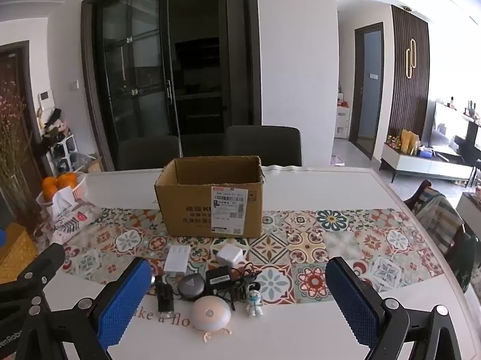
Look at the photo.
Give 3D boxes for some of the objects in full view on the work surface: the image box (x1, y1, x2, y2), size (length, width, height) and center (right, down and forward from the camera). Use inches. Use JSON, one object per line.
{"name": "pink round device", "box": [191, 296, 231, 342], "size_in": [2.8, 2.5, 1.4], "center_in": [-1.9, 9.2, 11.7]}
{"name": "white astronaut figurine", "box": [246, 282, 263, 317], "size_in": [2.7, 1.0, 1.1], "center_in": [1.0, 8.4, 13.2]}

